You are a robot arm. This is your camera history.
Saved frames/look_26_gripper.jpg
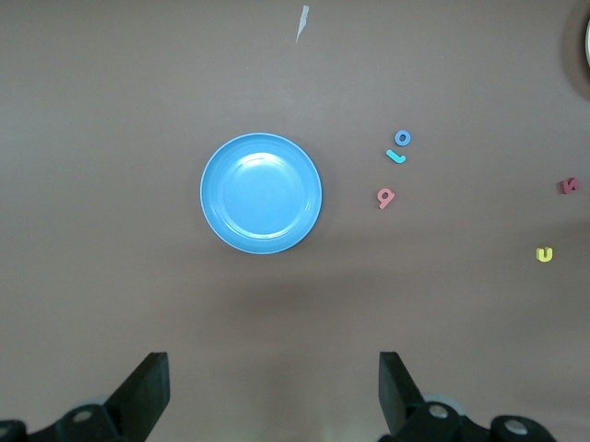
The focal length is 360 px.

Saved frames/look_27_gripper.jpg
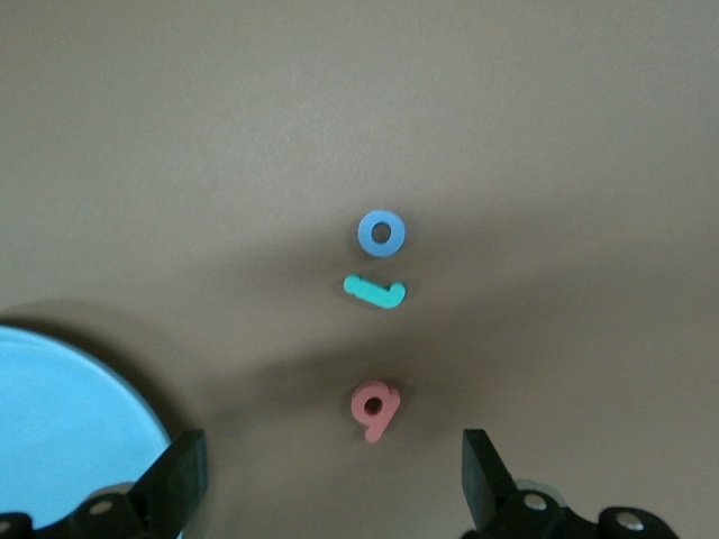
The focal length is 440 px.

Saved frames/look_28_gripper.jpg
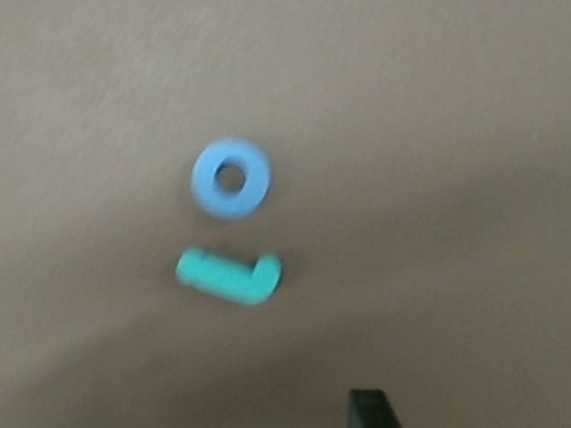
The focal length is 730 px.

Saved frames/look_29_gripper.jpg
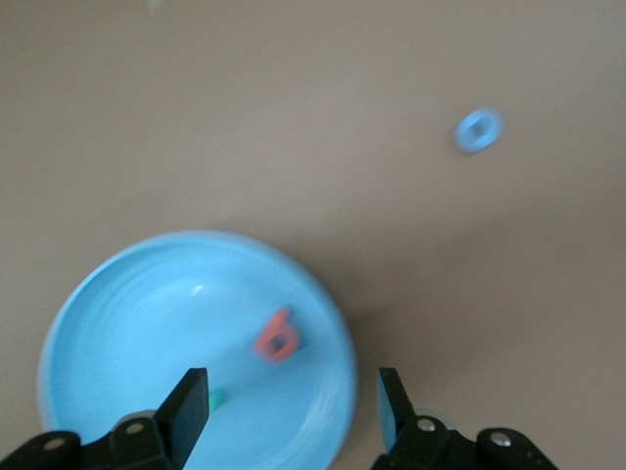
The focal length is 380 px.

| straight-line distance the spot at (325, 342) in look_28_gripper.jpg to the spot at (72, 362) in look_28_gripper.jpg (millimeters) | 85 |
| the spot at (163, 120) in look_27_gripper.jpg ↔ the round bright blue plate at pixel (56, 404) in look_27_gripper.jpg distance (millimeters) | 168 |
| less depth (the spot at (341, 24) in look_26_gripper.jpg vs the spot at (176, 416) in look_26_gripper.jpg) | spot at (341, 24) in look_26_gripper.jpg |
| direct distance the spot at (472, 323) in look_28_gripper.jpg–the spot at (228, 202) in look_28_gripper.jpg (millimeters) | 92 |
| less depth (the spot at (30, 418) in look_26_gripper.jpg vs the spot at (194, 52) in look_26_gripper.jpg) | spot at (194, 52) in look_26_gripper.jpg |
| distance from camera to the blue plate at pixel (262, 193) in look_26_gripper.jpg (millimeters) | 599 |
